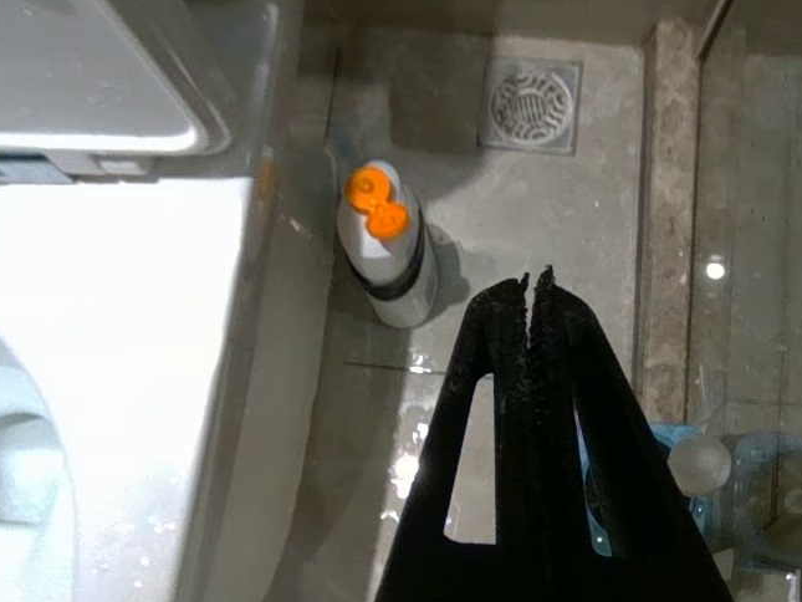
(1) In this picture, how far from the camera is the floor drain at pixel column 534, row 86?
(A) 289.0 centimeters
(B) 154.5 centimeters
(C) 540.4 centimeters
(D) 82.6 centimeters
Solution: D
(2) Give me the width of the floor drain at pixel column 534, row 86, please.
(A) 9.5 centimeters
(B) 16.3 centimeters
Solution: A
